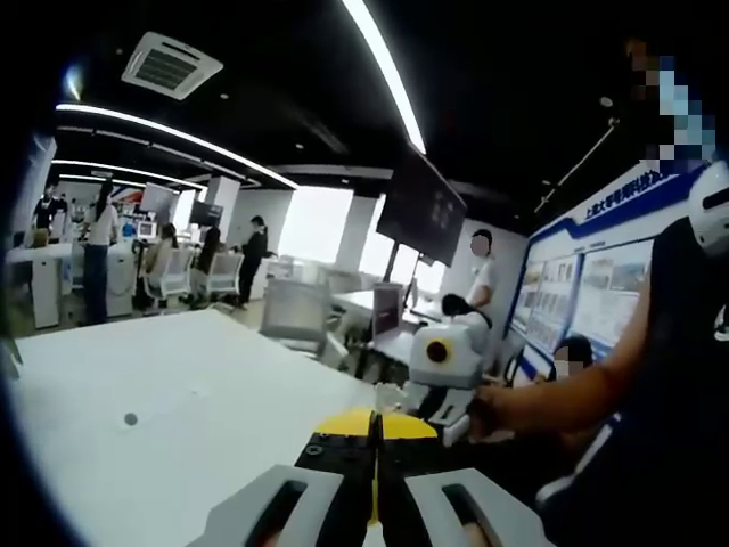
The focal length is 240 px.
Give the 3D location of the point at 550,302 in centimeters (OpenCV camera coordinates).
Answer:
(198.0, 5.4, 224.2)

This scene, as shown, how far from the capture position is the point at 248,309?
3.424 meters

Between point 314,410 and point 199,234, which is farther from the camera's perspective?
point 199,234

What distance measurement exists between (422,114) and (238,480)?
2918 millimetres

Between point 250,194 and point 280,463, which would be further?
point 250,194

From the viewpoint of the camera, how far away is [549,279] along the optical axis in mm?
2439

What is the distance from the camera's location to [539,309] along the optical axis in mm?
2520

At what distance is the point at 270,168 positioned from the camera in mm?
4013

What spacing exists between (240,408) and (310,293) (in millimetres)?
1180

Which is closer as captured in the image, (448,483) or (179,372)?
(448,483)

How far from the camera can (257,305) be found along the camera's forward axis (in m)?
3.720

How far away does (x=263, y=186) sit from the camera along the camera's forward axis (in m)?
5.245

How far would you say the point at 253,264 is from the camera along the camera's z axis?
3.156 m

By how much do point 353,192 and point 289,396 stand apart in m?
5.050

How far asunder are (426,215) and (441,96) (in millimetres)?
1761

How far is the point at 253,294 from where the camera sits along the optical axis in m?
3.919

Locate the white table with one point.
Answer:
(170, 399)

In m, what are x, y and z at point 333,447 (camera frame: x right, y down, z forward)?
(-0.016, 0.053, 0.073)
